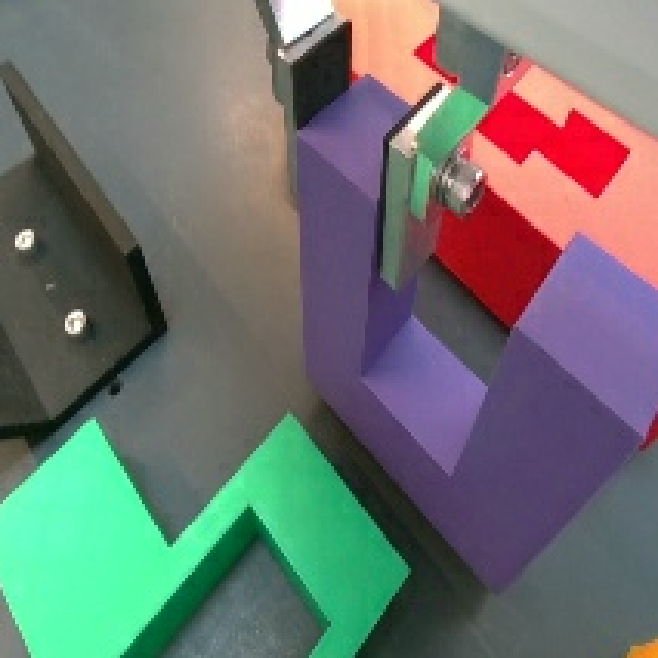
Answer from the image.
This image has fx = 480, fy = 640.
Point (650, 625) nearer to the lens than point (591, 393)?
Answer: no
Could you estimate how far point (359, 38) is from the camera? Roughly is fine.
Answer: 0.24m
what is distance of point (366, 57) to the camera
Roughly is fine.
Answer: 0.23m
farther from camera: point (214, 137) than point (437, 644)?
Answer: yes
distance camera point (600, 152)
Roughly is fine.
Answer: 0.23m
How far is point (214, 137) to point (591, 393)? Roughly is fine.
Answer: 0.24m
